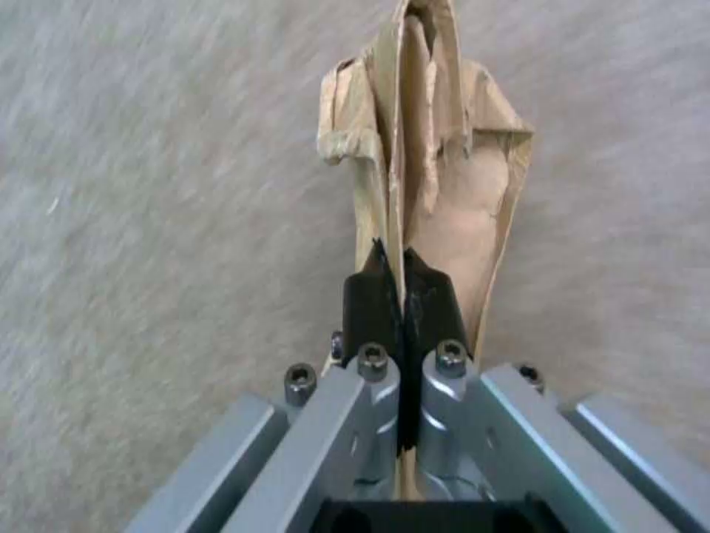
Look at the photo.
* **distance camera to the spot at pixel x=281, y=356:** 18.9 centimetres
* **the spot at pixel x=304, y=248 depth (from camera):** 19.7 centimetres
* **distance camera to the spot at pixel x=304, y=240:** 19.7 centimetres
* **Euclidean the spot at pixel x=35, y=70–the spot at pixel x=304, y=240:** 19.0 centimetres
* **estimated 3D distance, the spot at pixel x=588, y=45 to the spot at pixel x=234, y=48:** 20.8 centimetres
